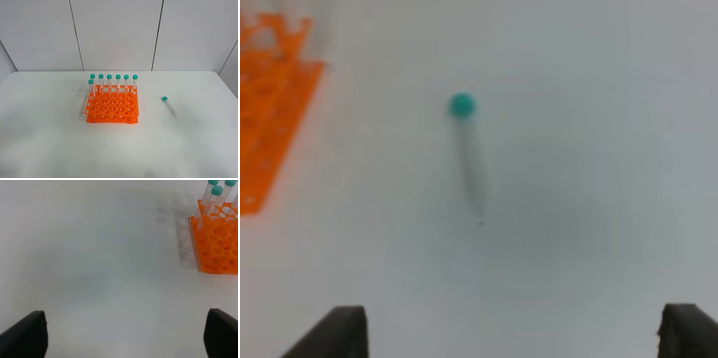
Q1. distance from camera to the tube at (468, 160)? Use metres.
A1. approximately 0.515 meters

Q2. Which one is deeper in the image, pixel (375, 73) or pixel (512, 292)?
A2. pixel (375, 73)

Q3. Checking: how far is pixel (427, 88) from my camera right now? Use metres.
A3. approximately 0.564 meters

Q4. Pixel (447, 13) and pixel (640, 160): which of them is farther from the lens?
A4. pixel (447, 13)

Q5. How far is pixel (650, 74) from me, looking through this camera? Use metres.
A5. approximately 0.582 meters

Q6. Can you estimate how far the tube at (468, 160) is from pixel (427, 88)? Use metres.
A6. approximately 0.089 meters

Q7. How far does the camera sit from pixel (347, 132)? Use metres.
A7. approximately 0.531 meters

